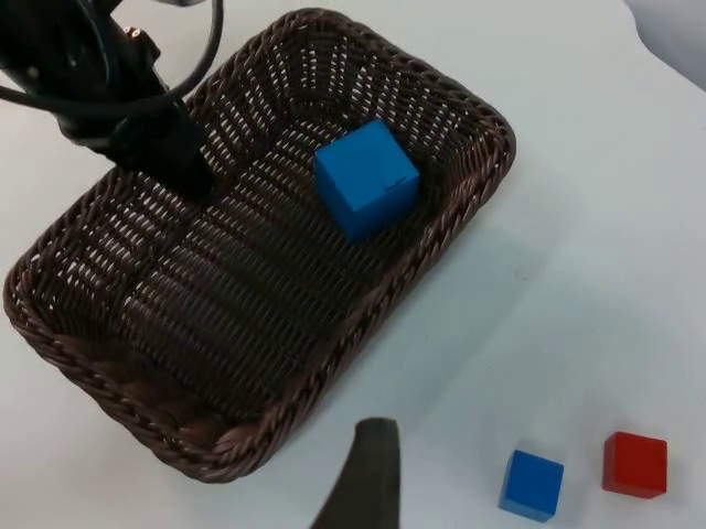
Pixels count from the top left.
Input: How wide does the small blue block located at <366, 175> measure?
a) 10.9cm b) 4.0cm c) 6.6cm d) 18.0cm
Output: c
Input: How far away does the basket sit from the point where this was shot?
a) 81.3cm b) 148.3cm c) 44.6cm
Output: c
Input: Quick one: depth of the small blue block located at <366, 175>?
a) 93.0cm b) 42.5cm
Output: b
